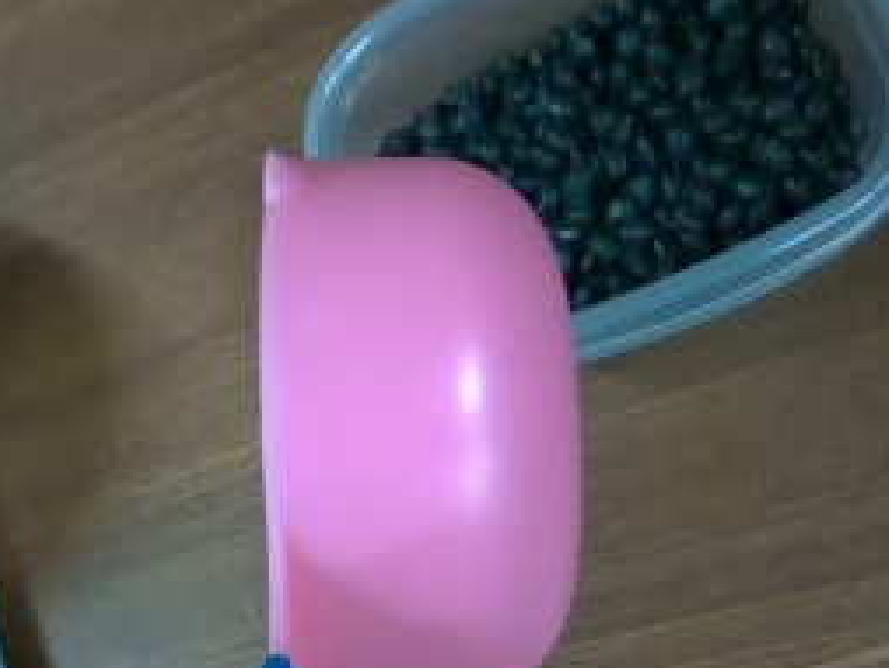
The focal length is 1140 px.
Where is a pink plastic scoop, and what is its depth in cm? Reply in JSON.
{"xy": [425, 417], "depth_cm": 11.3}
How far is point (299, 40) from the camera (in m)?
0.421
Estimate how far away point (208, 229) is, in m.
0.421
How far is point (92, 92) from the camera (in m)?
0.444
